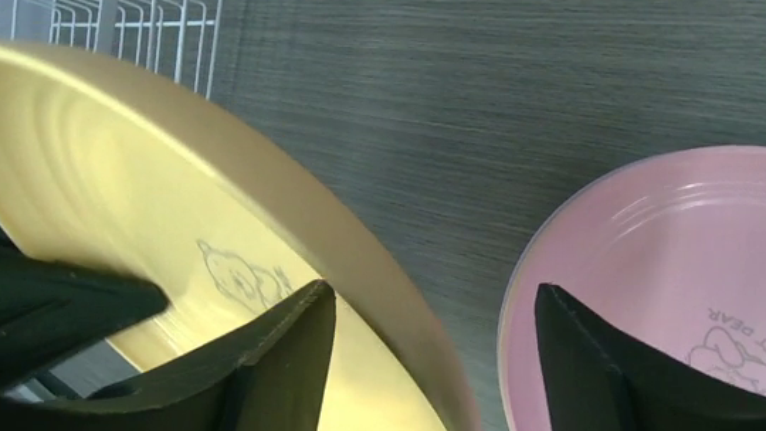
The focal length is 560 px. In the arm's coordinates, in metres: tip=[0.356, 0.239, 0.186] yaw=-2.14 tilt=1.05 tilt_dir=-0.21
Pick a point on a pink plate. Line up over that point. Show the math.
Pink plate: pixel (745, 260)
Going straight down, the gripper lands at: (432, 294)
Error right in the image: about 0.067 m
Error up in the image: about 0.012 m
Image right, in the arm's axes = (cos(yaw), sin(yaw)) = (cos(-2.14), sin(-2.14)) = (-0.539, -0.842)
Image up, in the arm's axes = (-sin(yaw), cos(yaw)) = (0.842, -0.539)
Move = error right * image right + error up * image up = 0.067 * (-0.539, -0.842) + 0.012 * (0.842, -0.539) = (-0.026, -0.063) m
Target = tip + move = (0.356, 0.239) + (-0.026, -0.063) = (0.330, 0.176) m
Length of the move = sqrt((-0.026)^2 + (-0.063)^2) = 0.068 m
Lined up to begin with (within 0.02 m)? 0.068 >= 0.02, so no
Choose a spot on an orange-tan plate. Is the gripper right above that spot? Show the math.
Orange-tan plate: pixel (121, 175)
Going straight down, the gripper lands at: (432, 294)
Error right in the image: about -0.106 m
Error up in the image: about 0.037 m
Image right, in the arm's axes = (cos(yaw), sin(yaw)) = (cos(-2.14), sin(-2.14)) = (-0.539, -0.842)
Image up, in the arm's axes = (-sin(yaw), cos(yaw)) = (0.842, -0.539)
Move = error right * image right + error up * image up = -0.106 * (-0.539, -0.842) + 0.037 * (0.842, -0.539) = (0.088, 0.069) m
Target = tip + move = (0.356, 0.239) + (0.088, 0.069) = (0.444, 0.308) m
Length of the move = sqrt(0.088^2 + 0.069^2) = 0.112 m
Lined up (within 0.02 m)? 0.112 >= 0.02, so no
